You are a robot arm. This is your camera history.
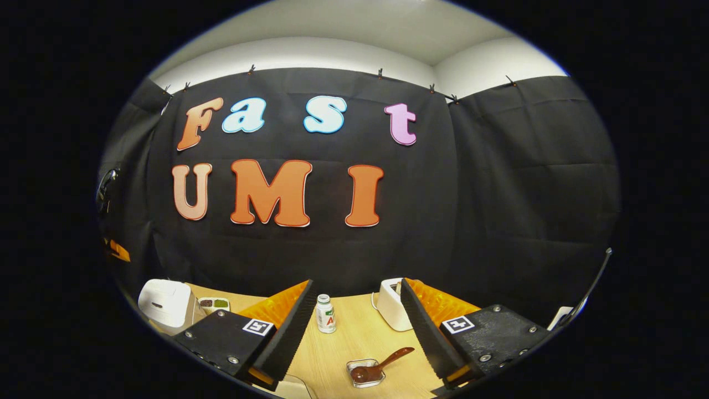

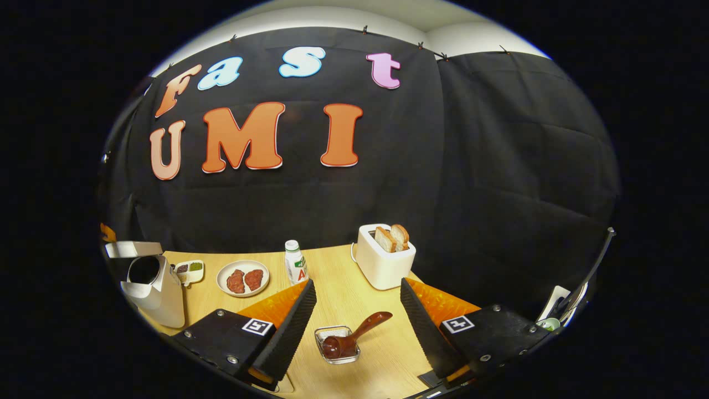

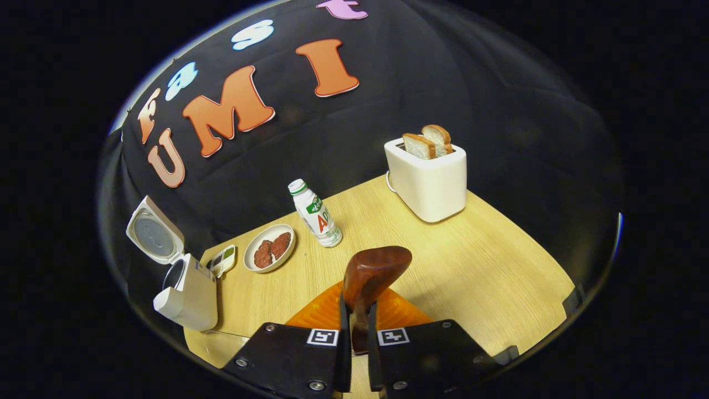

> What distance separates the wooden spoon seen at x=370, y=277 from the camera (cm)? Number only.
7.8
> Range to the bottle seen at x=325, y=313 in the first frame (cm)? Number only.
43.4
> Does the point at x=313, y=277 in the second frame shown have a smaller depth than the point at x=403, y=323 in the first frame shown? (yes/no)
no
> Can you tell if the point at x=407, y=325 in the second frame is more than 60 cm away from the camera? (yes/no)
no
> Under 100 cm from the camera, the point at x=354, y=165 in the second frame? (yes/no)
yes
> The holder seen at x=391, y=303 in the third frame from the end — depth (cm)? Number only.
50.8
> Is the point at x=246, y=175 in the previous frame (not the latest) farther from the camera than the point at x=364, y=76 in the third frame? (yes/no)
yes
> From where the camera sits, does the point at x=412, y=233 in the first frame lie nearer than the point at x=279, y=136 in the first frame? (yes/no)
no
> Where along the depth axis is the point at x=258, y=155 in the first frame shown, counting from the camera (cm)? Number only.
66.9
